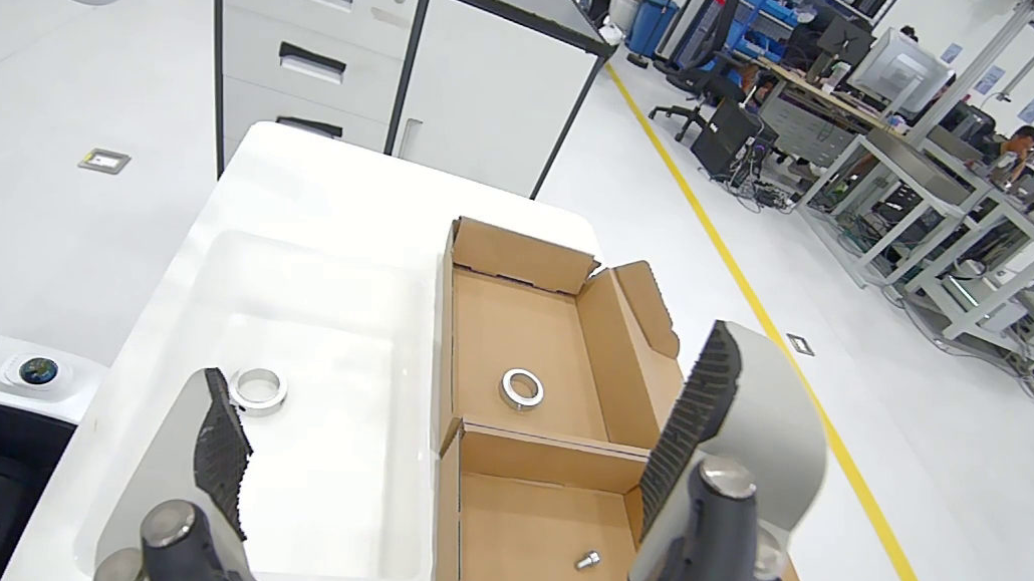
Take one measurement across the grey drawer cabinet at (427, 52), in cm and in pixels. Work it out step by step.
True span ≈ 76.1 cm
Edge pixels: (215, 35), (600, 66)
Span in the image = √((600 − 215)² + (66 − 35)²) = 386 px
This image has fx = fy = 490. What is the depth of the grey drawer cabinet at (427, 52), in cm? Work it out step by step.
Depth = focal length × true span / span in the image = 490 × 76.1 / 386 = 96.6 cm
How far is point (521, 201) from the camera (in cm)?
85.0
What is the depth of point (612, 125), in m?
3.536
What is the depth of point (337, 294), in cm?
55.5
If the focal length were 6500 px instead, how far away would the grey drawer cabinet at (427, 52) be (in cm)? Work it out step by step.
Depth = focal length × true span / span in the image = 6500 × 76.1 / 386 = 1281.5 cm
